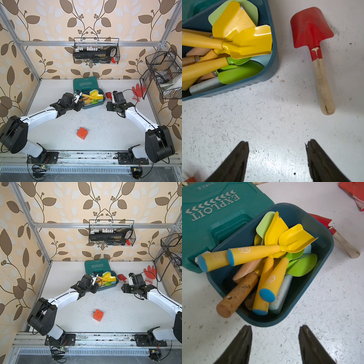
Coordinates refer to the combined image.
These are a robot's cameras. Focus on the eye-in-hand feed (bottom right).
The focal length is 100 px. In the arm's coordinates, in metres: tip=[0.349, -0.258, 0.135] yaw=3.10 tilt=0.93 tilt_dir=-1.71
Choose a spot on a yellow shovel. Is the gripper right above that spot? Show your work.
Yellow shovel: pixel (294, 238)
Where the gripper would land: (270, 328)
Error right in the image ≈ 0.057 m
Error up in the image ≈ 0.186 m
Image right, in the arm's axes = (cos(yaw), sin(yaw)) = (cos(3.10), sin(3.10)) = (-0.999, 0.042)
Image up, in the arm's axes = (-sin(yaw), cos(yaw)) = (-0.042, -0.999)
Move = error right · image right + error up · image up = 0.057 · (-0.999, 0.042) + 0.186 · (-0.042, -0.999) = (-0.065, -0.183) m
Target = tip + move = (0.349, -0.258) + (-0.065, -0.183) = (0.284, -0.441) m
Distance to move = √((-0.065)² + (-0.183)²) = 0.194 m
Lined up (within 0.02 m)? 0.194 ≥ 0.02, so no
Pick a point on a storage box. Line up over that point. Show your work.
Storage box: pixel (325, 234)
Where the gripper would land: (270, 328)
Error right in the image ≈ 0.122 m
Error up in the image ≈ 0.179 m
Image right, in the arm's axes = (cos(yaw), sin(yaw)) = (cos(3.10), sin(3.10)) = (-0.999, 0.042)
Image up, in the arm's axes = (-sin(yaw), cos(yaw)) = (-0.042, -0.999)
Move = error right · image right + error up · image up = 0.122 · (-0.999, 0.042) + 0.179 · (-0.042, -0.999) = (-0.129, -0.174) m
Target = tip + move = (0.349, -0.258) + (-0.129, -0.174) = (0.220, -0.432) m
Distance to move = √((-0.129)² + (-0.174)²) = 0.217 m
Already lined up (within 0.02 m)? 0.217 ≥ 0.02, so no
